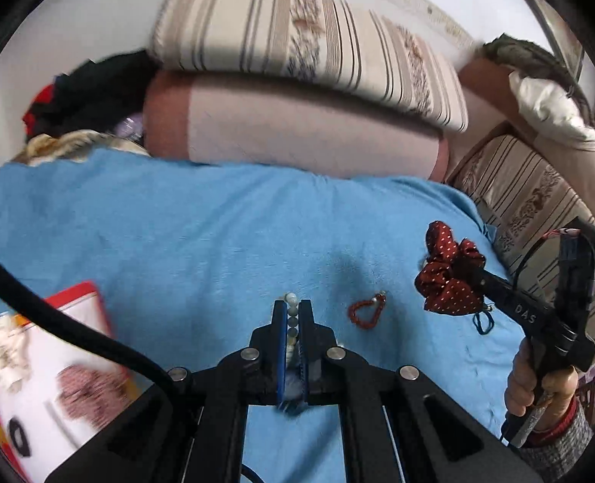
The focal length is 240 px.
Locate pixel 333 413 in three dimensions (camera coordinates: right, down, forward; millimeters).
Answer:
(39, 181, 197)

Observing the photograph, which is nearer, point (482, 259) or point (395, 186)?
point (482, 259)

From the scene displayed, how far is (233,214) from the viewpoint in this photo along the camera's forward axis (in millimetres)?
330

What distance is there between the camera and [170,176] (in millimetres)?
352

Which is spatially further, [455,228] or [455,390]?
[455,228]

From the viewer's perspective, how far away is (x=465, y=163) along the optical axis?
581 mm

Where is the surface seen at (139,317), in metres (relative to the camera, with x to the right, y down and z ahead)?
(-0.170, 0.081, 0.201)

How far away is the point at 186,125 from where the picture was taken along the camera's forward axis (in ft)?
1.163

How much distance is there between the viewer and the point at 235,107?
1.184ft

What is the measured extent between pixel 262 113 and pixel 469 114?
61.6cm

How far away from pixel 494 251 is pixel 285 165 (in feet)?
2.078

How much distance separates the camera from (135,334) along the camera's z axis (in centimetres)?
18.9

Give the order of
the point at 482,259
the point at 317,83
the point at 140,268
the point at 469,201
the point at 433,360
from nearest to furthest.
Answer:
the point at 482,259 → the point at 140,268 → the point at 433,360 → the point at 317,83 → the point at 469,201

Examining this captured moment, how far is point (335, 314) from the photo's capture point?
27.5 centimetres

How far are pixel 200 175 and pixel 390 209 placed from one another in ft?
1.223

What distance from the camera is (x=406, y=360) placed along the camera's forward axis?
0.254 m

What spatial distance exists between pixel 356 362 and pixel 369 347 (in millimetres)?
214

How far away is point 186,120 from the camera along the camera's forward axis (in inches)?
13.73

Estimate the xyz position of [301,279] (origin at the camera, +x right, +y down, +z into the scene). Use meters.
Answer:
(0.006, 0.047, 0.295)

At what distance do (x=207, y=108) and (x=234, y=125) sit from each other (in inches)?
2.36

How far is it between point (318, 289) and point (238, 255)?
0.360 feet

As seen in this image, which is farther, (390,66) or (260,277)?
(390,66)

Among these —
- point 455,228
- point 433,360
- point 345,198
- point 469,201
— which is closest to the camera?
point 433,360
